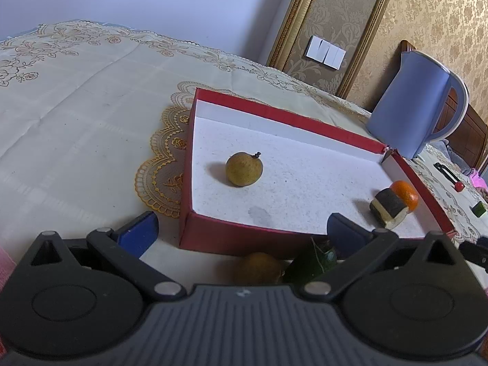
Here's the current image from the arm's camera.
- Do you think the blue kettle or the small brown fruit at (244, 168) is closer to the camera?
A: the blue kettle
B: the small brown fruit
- B
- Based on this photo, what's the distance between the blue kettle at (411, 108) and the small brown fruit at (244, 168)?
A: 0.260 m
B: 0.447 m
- B
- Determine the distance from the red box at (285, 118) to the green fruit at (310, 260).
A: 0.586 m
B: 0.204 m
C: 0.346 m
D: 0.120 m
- B
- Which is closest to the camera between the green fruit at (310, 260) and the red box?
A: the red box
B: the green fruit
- B
